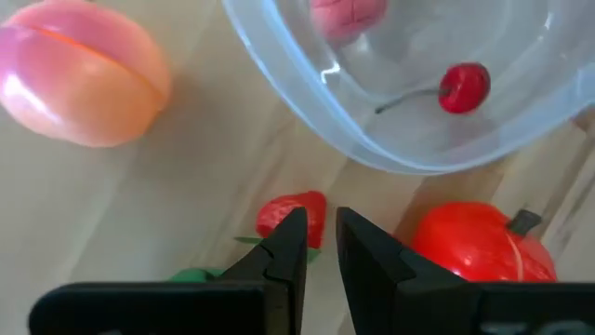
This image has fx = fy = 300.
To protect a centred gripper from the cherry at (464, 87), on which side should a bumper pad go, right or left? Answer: right
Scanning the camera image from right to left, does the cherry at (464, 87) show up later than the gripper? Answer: no
